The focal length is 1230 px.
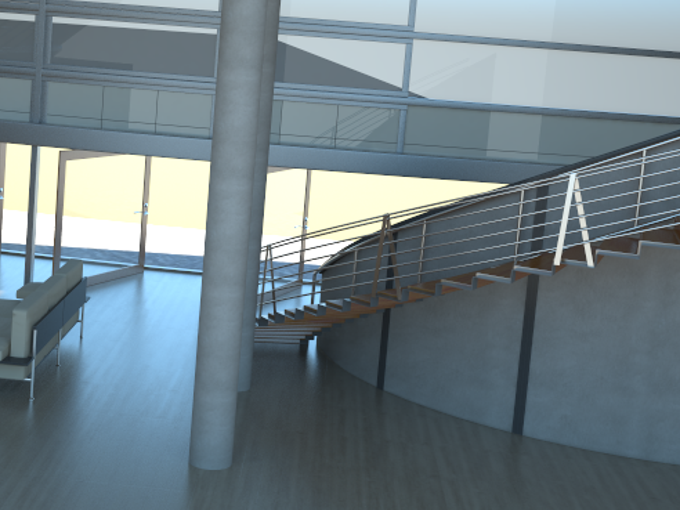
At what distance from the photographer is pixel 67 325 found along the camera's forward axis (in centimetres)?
1379

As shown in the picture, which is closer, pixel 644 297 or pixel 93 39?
pixel 644 297

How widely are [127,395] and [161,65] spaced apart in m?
5.57

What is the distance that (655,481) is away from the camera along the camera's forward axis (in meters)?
11.6

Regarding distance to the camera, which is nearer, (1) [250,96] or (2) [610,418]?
(1) [250,96]

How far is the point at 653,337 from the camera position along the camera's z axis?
11.9 m

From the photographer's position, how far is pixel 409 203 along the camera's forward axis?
28711 millimetres

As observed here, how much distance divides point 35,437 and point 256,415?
2297 mm

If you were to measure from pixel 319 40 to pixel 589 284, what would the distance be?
592 cm

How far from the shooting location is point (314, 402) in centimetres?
1286

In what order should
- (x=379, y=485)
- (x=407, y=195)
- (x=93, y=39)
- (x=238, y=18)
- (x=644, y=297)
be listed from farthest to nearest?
(x=407, y=195), (x=93, y=39), (x=644, y=297), (x=379, y=485), (x=238, y=18)

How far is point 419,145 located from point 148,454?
23.5 ft

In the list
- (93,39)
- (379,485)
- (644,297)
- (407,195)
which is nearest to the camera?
(379,485)

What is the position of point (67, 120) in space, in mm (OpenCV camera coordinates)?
(-3745, -1834, 16529)

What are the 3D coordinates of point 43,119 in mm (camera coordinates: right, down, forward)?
(-4079, -1857, 16545)

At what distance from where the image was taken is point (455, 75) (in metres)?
16.5

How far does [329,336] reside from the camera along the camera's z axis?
48.1 feet

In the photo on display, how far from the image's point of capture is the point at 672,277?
38.8 ft

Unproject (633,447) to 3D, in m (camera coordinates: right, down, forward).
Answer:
(2.78, 1.82, 12.14)

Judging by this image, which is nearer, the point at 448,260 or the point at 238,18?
the point at 238,18

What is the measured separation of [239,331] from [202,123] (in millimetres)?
6445

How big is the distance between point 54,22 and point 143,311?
4129 millimetres

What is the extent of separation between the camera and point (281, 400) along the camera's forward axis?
506 inches
